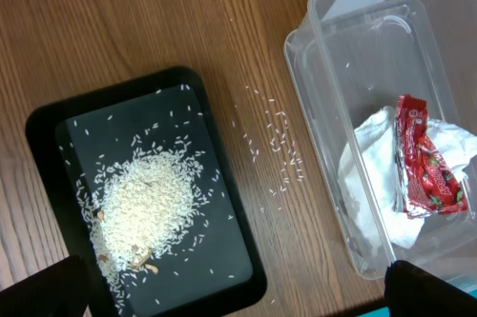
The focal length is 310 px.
Give me the side offset to the red wrapper at pixel (430, 192), measured from the fingertips. I need it in meters. Leave out the unit. Use signs: + is right.

+0.206

In the wrist image, what vertical offset does the black tray at pixel (197, 295) have from the end effector's pointing axis (meters)? Leave out the unit. Positive means up.

-0.231

Given the gripper's current pointing direction, how far ahead of the fingertips is the white napkin at pixel (460, 145) (meters)? Leave out the unit.

0.248

Relative to the gripper, how far over to the left or right is the black tray at pixel (197, 295) (meters)? Leave out the unit. Count right as positive.

-0.051

Exercise: find the lateral displacement from the fingertips to the white napkin at pixel (460, 145). I need it in meters. Leave out the unit. Use signs: + is right.

+0.247

how far do the fingers have to go forward to get to the black tray at pixel (197, 295)
I need it in meters. Leave out the unit.

0.191

